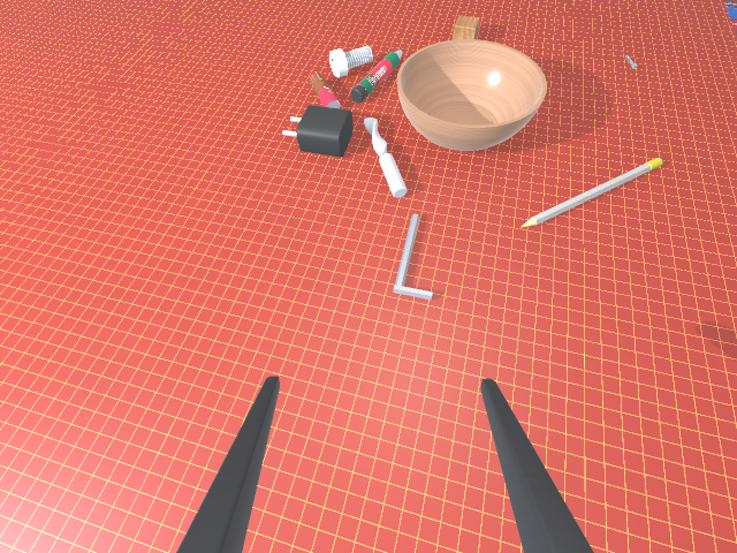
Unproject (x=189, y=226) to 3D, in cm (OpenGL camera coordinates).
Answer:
(-14.4, 4.0, -30.9)

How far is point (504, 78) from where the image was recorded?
0.349 metres

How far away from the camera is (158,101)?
396mm

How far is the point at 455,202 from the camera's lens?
12.25 inches

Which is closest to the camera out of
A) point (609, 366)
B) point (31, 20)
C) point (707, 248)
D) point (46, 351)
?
point (609, 366)

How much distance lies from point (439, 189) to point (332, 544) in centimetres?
25.4

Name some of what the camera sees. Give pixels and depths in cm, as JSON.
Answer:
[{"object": "hex key", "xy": [405, 262], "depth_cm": 27.7}, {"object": "marker", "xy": [375, 76], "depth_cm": 38.1}, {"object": "pencil", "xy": [593, 192], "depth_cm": 30.1}, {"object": "battery", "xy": [324, 91], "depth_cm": 37.0}, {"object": "bowl", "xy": [470, 92], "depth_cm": 36.5}, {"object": "charger", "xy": [324, 130], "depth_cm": 32.3}]

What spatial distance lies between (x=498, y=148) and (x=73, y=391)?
1.205ft

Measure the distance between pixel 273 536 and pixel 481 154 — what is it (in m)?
0.315

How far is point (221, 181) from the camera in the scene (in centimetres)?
33.4

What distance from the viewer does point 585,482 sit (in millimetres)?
207

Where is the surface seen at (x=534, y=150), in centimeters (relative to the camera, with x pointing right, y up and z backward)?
(14.6, 11.0, -33.8)

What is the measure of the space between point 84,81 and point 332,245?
1.189ft

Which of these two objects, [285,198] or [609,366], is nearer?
[609,366]

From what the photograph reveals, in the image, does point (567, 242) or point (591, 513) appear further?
point (567, 242)

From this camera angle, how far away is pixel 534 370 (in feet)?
0.784

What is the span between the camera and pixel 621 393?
0.754 feet

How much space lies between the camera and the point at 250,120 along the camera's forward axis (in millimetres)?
375
